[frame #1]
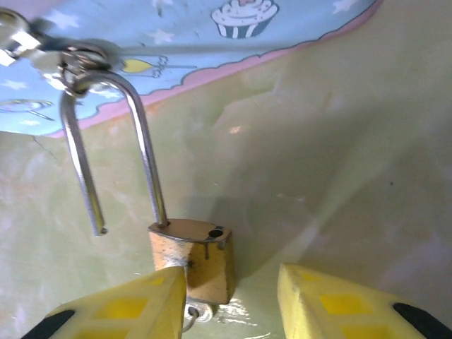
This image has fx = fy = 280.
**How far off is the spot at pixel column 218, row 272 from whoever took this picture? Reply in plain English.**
The range from the camera to the spot at pixel column 218, row 272 is 91 millimeters.

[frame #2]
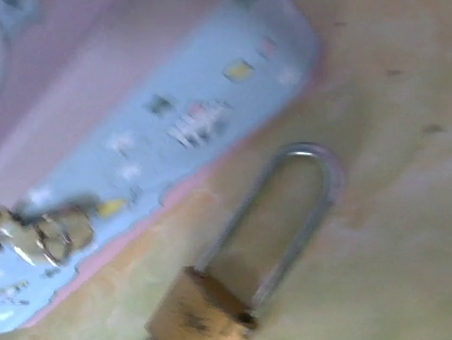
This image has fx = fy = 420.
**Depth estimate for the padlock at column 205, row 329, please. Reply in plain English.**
From where the picture was taken, the padlock at column 205, row 329 is about 125 millimeters away.

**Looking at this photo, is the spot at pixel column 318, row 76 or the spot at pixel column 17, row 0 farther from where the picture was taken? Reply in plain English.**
Ranking the spot at pixel column 318, row 76 and the spot at pixel column 17, row 0 by depth, the farther comes out as the spot at pixel column 318, row 76.

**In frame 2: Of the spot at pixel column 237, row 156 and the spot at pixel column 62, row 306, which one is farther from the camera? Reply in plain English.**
Out of the spot at pixel column 62, row 306 and the spot at pixel column 237, row 156, the one further from the camera is the spot at pixel column 62, row 306.

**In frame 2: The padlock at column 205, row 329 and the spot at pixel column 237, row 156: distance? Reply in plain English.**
The straight-line distance between the padlock at column 205, row 329 and the spot at pixel column 237, row 156 is 55 millimeters.

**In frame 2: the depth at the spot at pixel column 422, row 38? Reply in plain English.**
The image puts the spot at pixel column 422, row 38 at a depth of 115 millimeters.

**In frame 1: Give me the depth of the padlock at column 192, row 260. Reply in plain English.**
Looking through the camera, the padlock at column 192, row 260 is about 92 millimeters away.

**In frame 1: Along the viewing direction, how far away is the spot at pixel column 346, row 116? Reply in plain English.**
Relative to the camera, the spot at pixel column 346, row 116 sits at a depth of 86 millimeters.

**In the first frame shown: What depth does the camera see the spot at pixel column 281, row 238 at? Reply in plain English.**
The scene depth at the spot at pixel column 281, row 238 is 95 millimeters.

